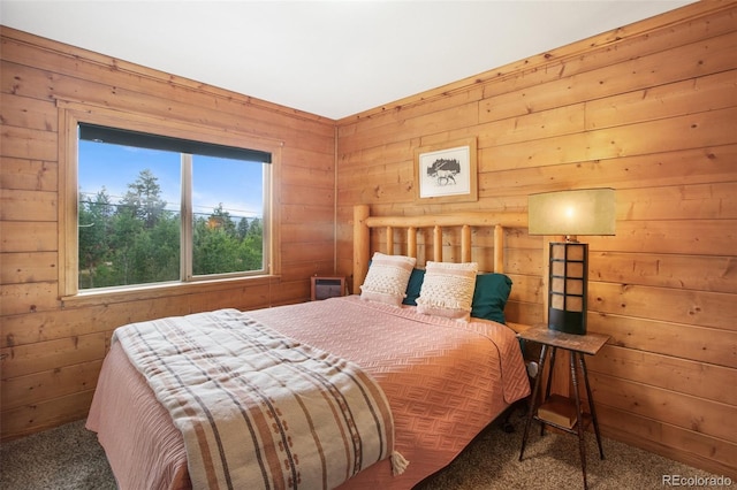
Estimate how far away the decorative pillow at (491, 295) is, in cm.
241.4
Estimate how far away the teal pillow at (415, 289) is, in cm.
281.2
